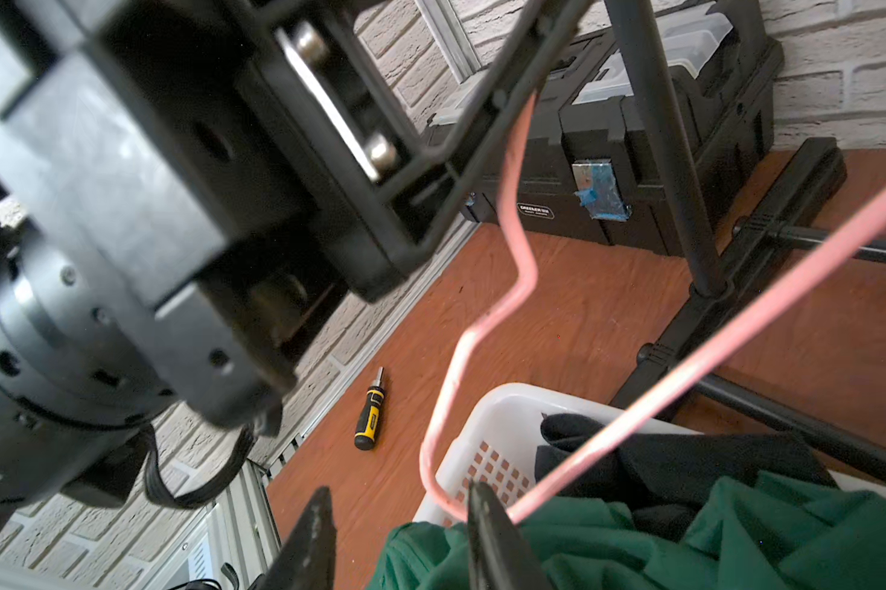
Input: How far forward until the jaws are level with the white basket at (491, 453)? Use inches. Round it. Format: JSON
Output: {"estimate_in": 7}
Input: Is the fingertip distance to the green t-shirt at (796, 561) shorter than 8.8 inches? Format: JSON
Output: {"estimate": true}
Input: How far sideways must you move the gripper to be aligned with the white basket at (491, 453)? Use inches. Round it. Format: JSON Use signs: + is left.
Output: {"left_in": -3}
